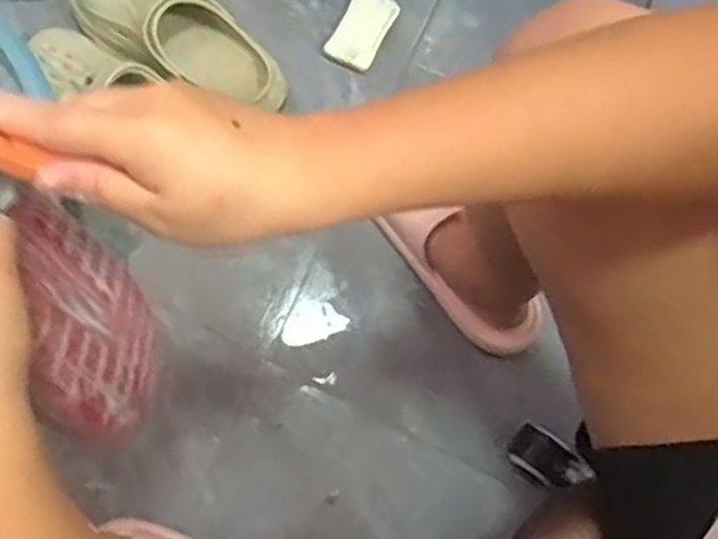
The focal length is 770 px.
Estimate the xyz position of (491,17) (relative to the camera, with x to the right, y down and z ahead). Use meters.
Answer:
(0.162, -0.318, 0.981)

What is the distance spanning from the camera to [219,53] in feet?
2.903

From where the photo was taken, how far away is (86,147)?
30.2cm

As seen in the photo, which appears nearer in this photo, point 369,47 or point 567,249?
point 567,249

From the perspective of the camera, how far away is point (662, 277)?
459mm

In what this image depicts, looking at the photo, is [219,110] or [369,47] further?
[369,47]

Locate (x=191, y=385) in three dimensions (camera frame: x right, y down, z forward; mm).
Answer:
(-183, 124, 835)

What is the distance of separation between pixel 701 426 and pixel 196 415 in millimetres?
506

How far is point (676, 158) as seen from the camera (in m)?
0.353

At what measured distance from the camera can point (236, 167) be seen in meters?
0.315

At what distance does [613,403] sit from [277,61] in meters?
0.542

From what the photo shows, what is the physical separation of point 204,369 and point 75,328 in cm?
47.7

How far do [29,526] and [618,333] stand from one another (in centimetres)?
34.2

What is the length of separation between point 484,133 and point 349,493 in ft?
1.866

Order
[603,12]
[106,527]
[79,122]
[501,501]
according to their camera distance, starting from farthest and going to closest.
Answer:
[501,501] > [106,527] > [603,12] > [79,122]

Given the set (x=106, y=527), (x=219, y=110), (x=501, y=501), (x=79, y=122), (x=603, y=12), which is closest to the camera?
(x=79, y=122)

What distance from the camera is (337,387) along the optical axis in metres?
0.865

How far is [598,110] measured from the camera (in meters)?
0.357

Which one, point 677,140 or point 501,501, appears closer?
point 677,140

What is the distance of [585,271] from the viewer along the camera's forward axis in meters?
0.485

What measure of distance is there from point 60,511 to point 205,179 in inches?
5.52

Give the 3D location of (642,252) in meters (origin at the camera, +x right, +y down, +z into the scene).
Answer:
(0.153, -0.012, 0.460)

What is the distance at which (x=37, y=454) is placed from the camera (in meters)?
0.293
